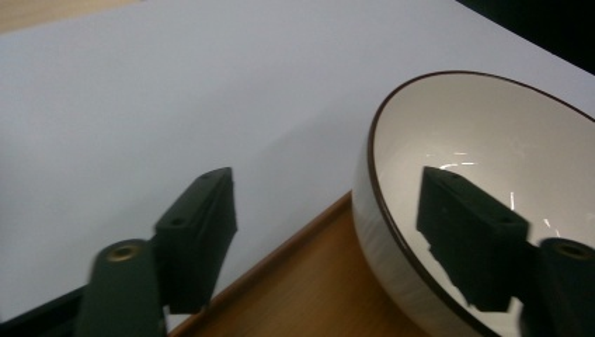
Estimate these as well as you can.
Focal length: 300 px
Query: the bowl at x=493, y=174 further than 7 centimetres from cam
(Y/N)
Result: Y
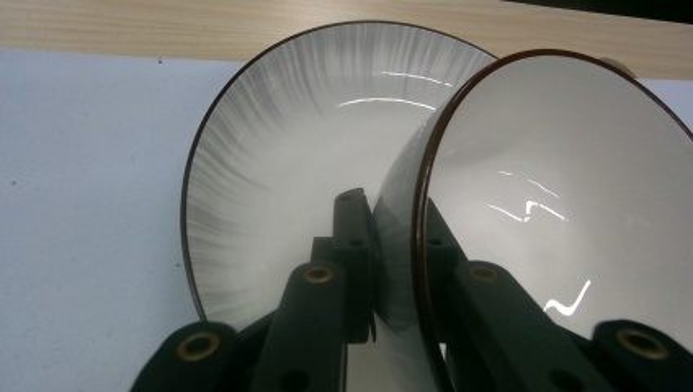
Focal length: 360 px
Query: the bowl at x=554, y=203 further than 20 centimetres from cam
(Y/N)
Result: N
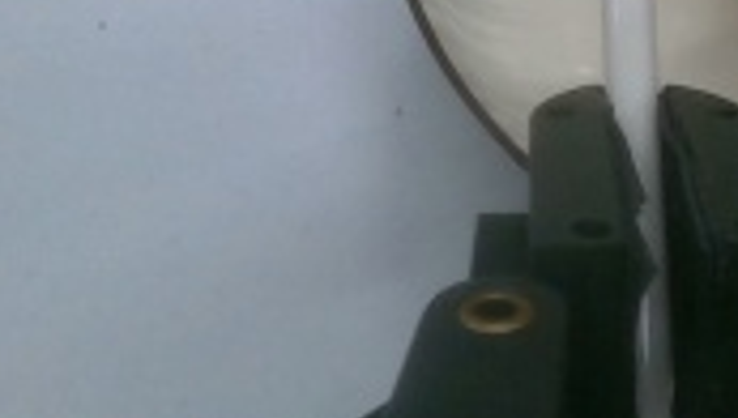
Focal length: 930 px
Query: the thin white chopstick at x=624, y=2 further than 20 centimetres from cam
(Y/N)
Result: N
